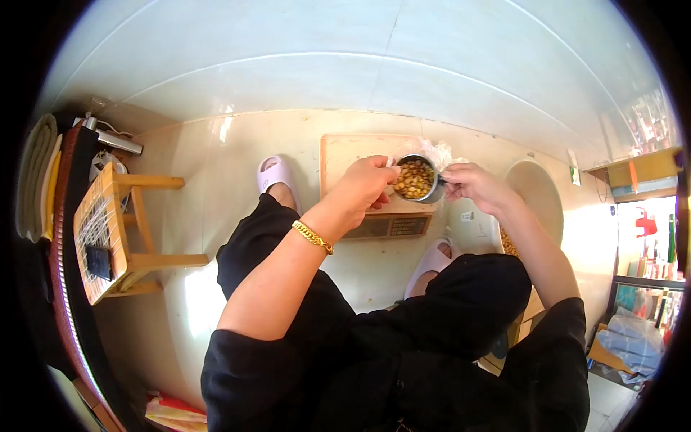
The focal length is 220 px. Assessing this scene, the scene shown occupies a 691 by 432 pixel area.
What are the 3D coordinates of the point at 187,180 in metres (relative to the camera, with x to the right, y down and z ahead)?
(-0.639, -0.160, 0.679)

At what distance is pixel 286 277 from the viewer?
0.706ft

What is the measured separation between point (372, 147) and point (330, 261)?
0.385 meters

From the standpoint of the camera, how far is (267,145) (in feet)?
2.297

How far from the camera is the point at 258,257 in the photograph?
245 millimetres

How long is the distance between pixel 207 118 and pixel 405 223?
2.814 feet

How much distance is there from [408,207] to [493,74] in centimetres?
47.2

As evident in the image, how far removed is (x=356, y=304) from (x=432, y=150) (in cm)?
52.5

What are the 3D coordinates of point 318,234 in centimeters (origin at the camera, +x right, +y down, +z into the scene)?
(-3.5, 1.3, 23.1)

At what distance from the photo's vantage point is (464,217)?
59.2cm

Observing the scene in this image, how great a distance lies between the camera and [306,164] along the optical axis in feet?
2.302

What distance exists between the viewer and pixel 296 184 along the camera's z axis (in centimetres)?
67.6

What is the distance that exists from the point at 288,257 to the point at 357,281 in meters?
0.523

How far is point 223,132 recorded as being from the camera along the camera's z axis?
688mm

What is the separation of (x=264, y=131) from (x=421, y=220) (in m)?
0.614

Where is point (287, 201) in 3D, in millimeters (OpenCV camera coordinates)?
(-177, -55, 582)

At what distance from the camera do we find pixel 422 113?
70.3cm

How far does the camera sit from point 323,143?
59.1 centimetres
